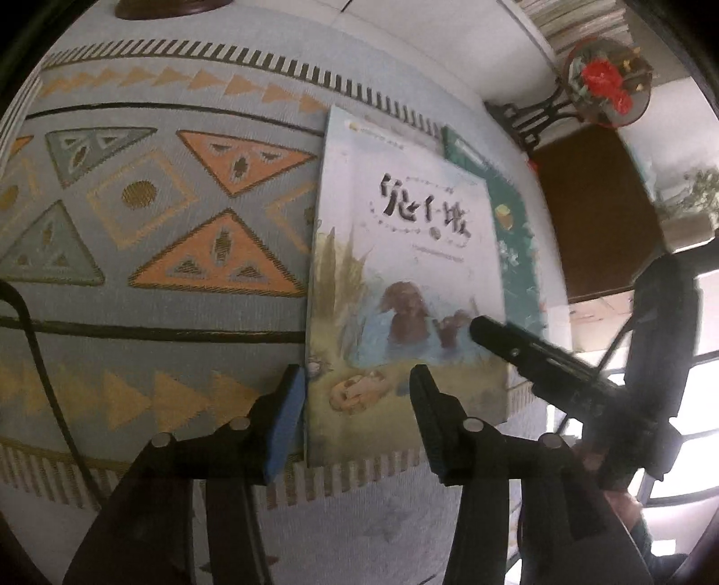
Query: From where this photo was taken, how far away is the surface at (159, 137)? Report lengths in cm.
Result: Approximately 9.9 cm.
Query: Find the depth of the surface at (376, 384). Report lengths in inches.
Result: Roughly 5.7 in from the viewpoint.
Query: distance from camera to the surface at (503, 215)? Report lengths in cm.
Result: Around 26.7 cm.
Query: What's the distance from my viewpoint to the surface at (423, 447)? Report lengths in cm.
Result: Depth: 15.6 cm.
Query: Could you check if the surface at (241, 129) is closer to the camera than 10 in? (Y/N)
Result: Y
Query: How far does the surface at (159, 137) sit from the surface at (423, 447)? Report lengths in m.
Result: That's roughly 0.240 m.
